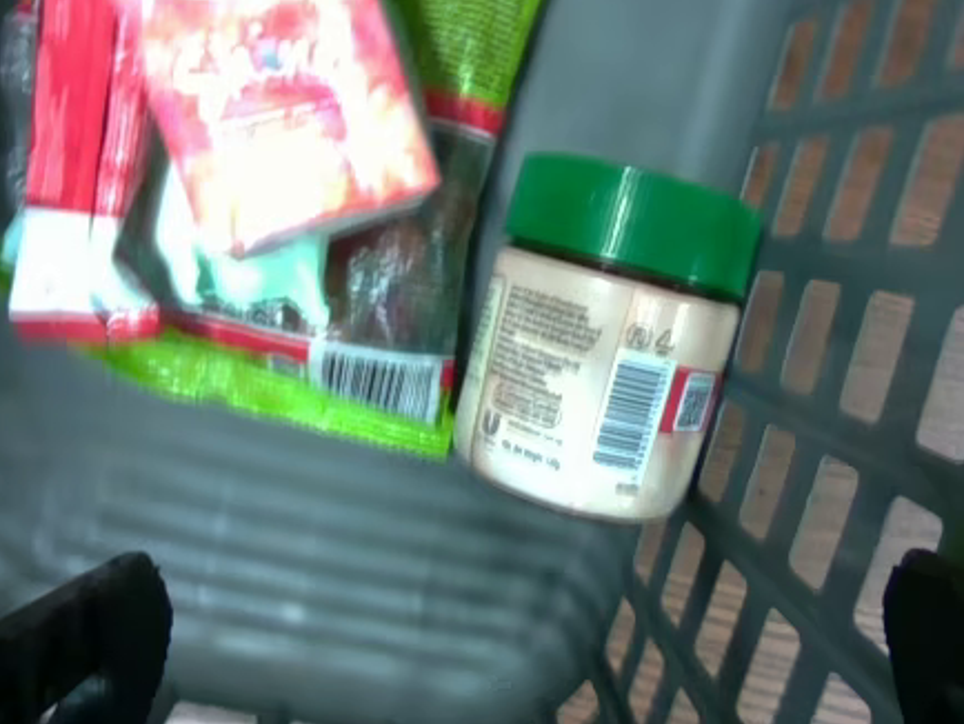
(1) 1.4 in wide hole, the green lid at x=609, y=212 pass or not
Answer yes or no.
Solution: yes
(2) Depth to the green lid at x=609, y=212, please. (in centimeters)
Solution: 16.3
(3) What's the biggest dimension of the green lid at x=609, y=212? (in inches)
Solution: 2.4
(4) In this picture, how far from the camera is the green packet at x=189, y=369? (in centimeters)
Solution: 20.2
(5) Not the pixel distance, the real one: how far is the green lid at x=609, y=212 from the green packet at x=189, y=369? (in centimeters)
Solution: 12.6
